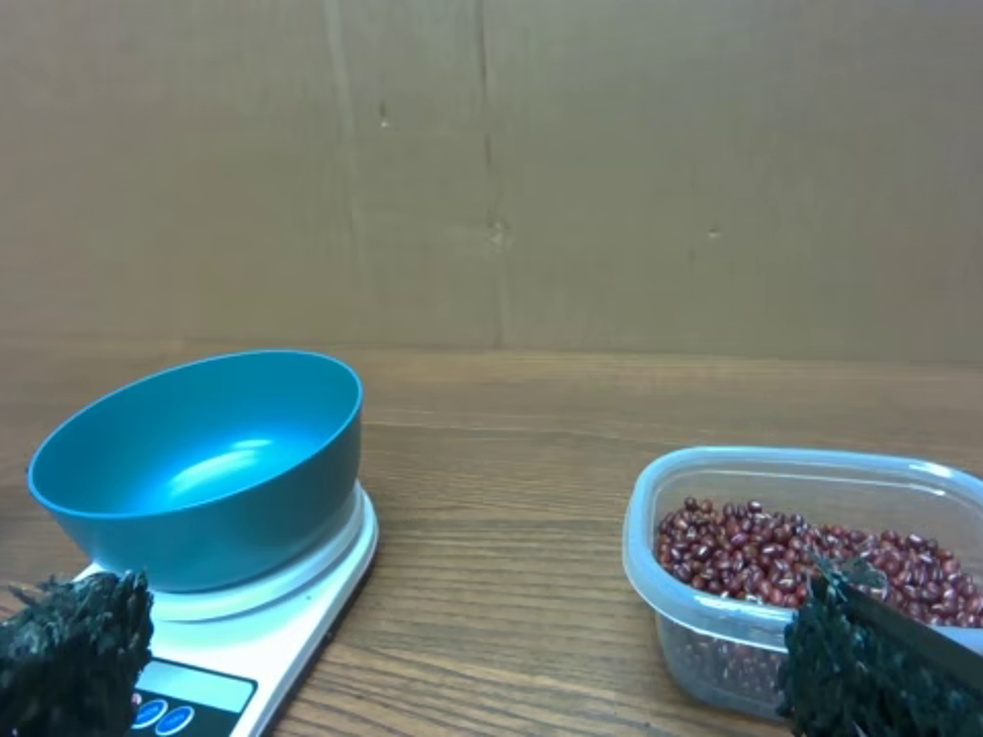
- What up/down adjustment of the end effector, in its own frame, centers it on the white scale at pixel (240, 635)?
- down: 17.8 centimetres
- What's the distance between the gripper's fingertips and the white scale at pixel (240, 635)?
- ~26.6 centimetres
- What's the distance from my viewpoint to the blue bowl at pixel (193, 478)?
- ~41.0 centimetres
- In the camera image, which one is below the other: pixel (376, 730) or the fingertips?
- pixel (376, 730)
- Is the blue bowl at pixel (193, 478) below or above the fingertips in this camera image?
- above
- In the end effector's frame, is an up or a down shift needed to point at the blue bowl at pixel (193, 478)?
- down
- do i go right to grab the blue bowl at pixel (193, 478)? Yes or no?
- no
